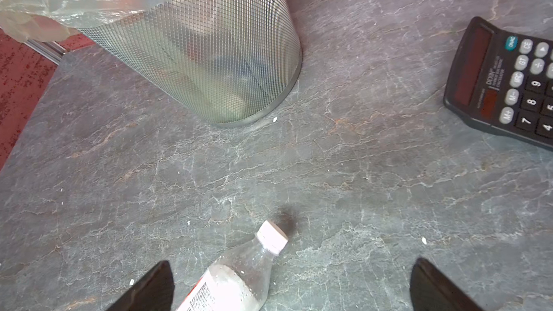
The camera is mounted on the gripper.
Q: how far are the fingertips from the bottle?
The bottle is 19.1 centimeters away.

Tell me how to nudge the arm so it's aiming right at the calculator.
Translate 25.5 centimeters right and 0.2 centimeters up.

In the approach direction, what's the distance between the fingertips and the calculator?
18.9 centimeters or so.

